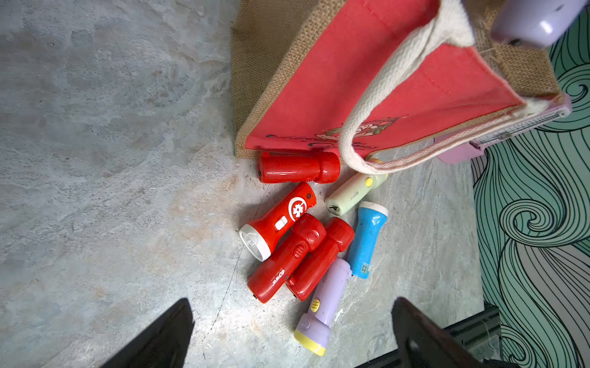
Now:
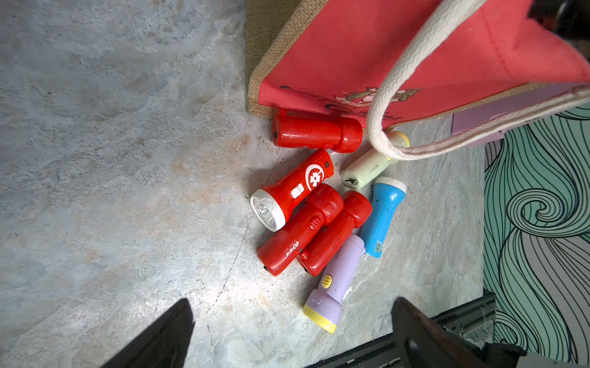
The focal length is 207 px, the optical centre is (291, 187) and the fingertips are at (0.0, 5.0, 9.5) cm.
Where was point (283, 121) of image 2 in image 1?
[266, 161]
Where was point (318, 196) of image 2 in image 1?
[302, 225]
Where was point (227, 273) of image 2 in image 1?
[221, 302]
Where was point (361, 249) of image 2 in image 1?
[347, 272]
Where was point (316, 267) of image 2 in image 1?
[304, 292]
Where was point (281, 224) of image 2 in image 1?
[267, 255]
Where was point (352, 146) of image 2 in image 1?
[332, 177]
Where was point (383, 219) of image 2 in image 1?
[368, 241]
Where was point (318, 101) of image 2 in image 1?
[301, 142]
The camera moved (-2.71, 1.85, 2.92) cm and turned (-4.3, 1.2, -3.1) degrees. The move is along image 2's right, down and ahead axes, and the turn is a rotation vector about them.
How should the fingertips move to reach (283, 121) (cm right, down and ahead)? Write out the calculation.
In image 1: (266, 161)
Lens distortion: small
Corrected for the turn = (266, 161) rotated by (4.3, -1.2, 3.1) degrees = (263, 143)
Shift in y = 143 − 121 = 22 px
Pixels from centre = 143 − 187 = -44 px
Depth = (focal length × move down − pixels from centre × move ahead) ÷ shift = (207 × 1.85 − (-44) × 2.92) ÷ 22 = (382.95 − (-128.48)) ÷ 22 = 511.43 ÷ 22 = 23.2 cm
Right of the camera ≈ -0.9 cm
Down from the camera ≈ -7.0 cm
Offset = (right, down, depth) − fingertips = (-0.9, -7.0, 23.2) − (0.0, 5.0, 9.5) = (-0.9, -12.0, 13.7) cm
Between the fingers? no
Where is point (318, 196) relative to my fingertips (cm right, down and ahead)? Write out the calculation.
In image 1: (302, 225)
Lens distortion: small
Corrected for the turn = (302, 225) rotated by (4.3, -1.2, 3.1) degrees = (296, 210)
Shift in x = 296 − 318 = -22 px
Pixels from centre = 296 − 291 = 5 px
Depth = (focal length × move right − pixels from centre × move ahead) ÷ shift = (207 × (-2.71) − 5 × 2.92) ÷ (-22) = (-560.97 − 14.6) ÷ (-22) = -575.57 ÷ (-22) = 26.2 cm
Right of the camera ≈ 3.5 cm
Down from the camera ≈ 1.0 cm
Offset = (right, down, depth) − fingertips = (3.5, 1.0, 26.2) − (0.0, 5.0, 9.5) = (3.5, -4.0, 16.7) cm
Between the fingers? no
